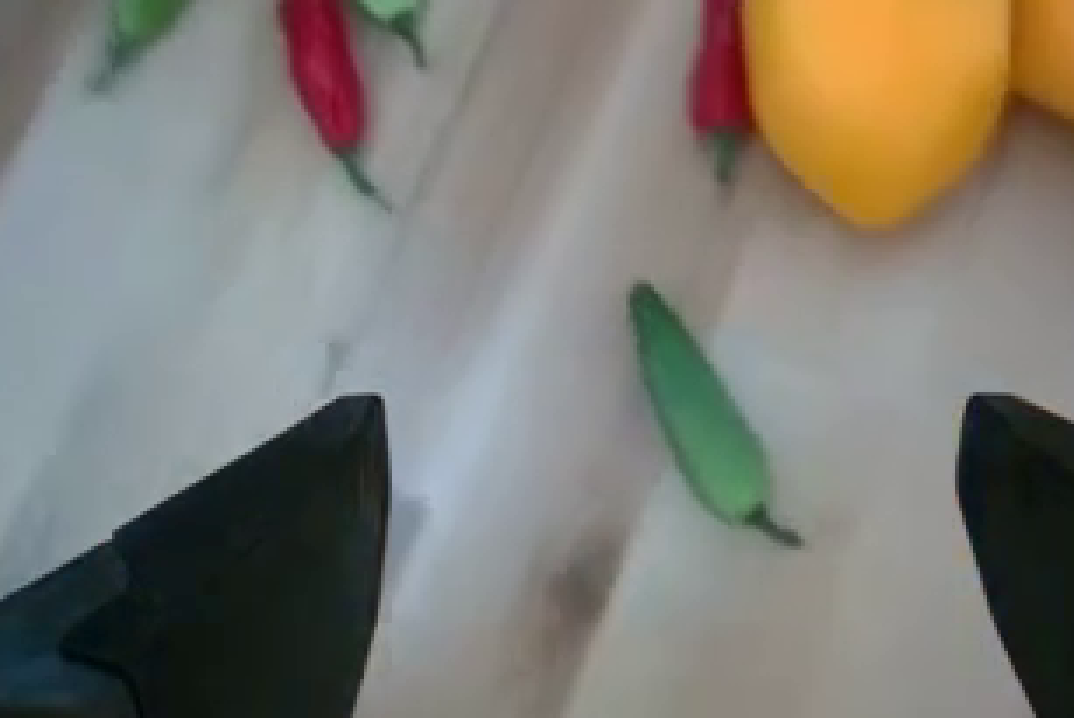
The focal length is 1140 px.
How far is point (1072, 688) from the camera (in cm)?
8.7
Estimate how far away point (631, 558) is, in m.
0.244
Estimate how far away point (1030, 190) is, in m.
0.255
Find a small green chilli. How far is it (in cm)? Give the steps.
Location: (704, 418)
Edge pixels: (634, 285), (756, 529)
Size in the image = sqrt((756 - 634)**2 + (529 - 285)**2) = 273 px
Real size ~ 5.8 cm
Distance = focal length * real size / size in the image = 1140 * 5.8 / 273 = 24.2 cm
